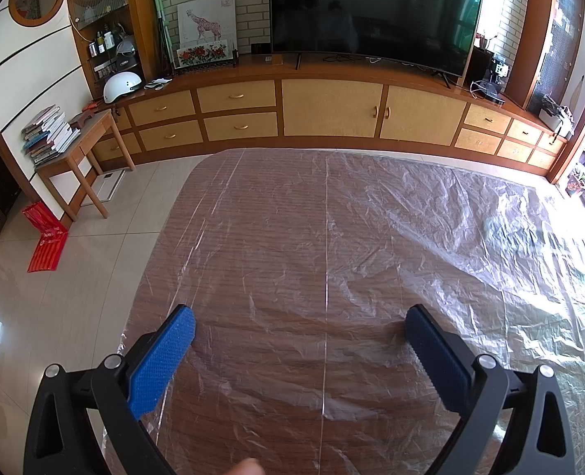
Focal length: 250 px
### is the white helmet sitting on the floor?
No, it's up on the wooden counter.

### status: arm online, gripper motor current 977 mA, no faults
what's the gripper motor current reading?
977 mA

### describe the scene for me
An indoor room seen over a large surface covered in wrinkled, shiny plastic film, with two dark gripper arms in the foreground. A long wooden cabinet with drawers and doors runs along the back, holding a big dark screen and a white helmet. On the left, a small wooden stool holds a stack of books, with a red item on the tiled floor nearby.

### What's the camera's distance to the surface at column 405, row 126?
131.2 centimeters

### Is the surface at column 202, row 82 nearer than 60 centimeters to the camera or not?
nope

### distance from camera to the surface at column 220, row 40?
112.1 centimeters

